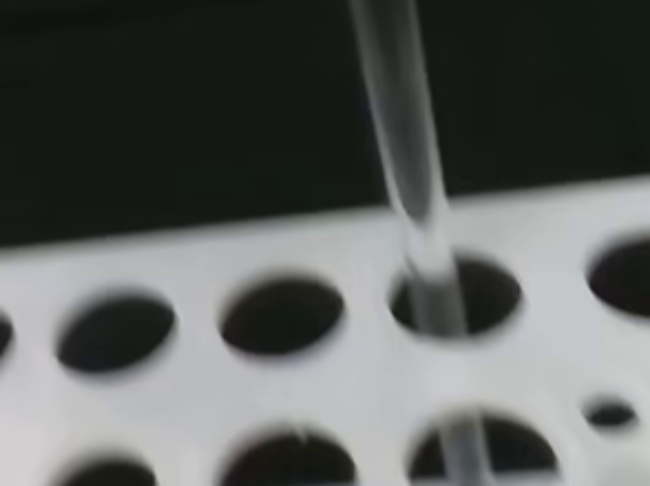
From the camera, how far is the rack @ x=200, y=423, in cm? Tell me briefly. Close to 21.1 centimetres.
Which one's further back, pixel x=642, y=111 or pixel x=416, y=210? Tell me briefly. That would be pixel x=642, y=111.
From where the camera is, is pixel x=423, y=191 the more distant one compared to pixel x=160, y=228? Return a boolean. False
Please compare pixel x=354, y=188 and pixel x=321, y=365 and say which is nearer to the camera. Tell me briefly. Pixel x=321, y=365 sits closer.
Estimate the camera's range to pixel x=430, y=215. Give it in cm. Tell me briefly. About 19.6 centimetres.
Length of the straight line joining pixel x=416, y=210 and the rack @ x=200, y=423, in cm? Tell me briefly. Approximately 4.9 centimetres.
What's the straight distance from pixel x=423, y=191 over to pixel x=354, y=188, in cm? Tell me briefly. That's roughly 18.3 centimetres.
